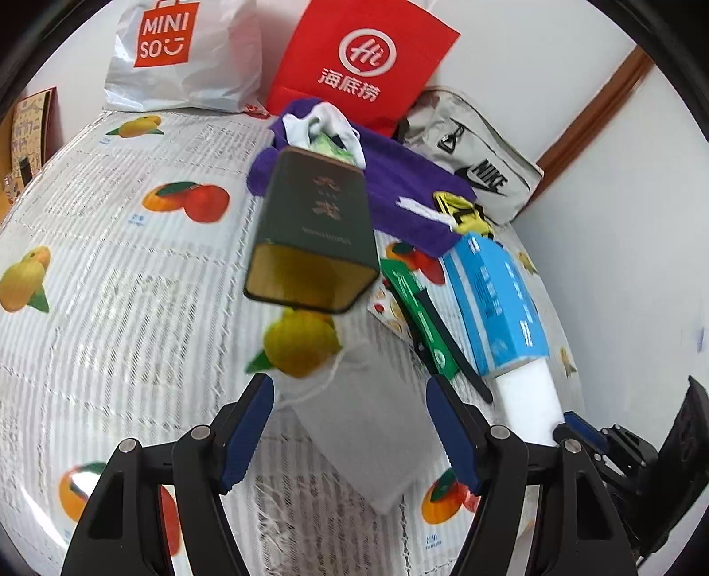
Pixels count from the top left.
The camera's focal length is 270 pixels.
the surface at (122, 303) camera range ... 5 in
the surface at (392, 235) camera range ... 12 in
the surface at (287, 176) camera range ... 7 in
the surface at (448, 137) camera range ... 16 in
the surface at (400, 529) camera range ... 6 in
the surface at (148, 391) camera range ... 5 in
